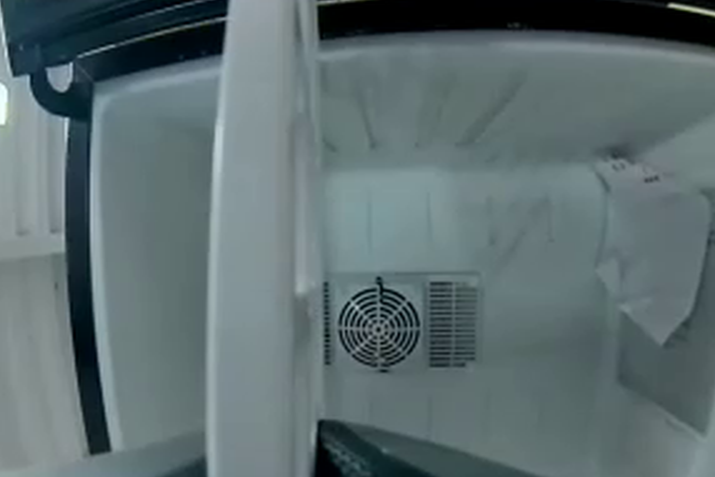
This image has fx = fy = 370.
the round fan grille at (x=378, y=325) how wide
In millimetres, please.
58

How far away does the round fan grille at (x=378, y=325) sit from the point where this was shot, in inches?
10.0

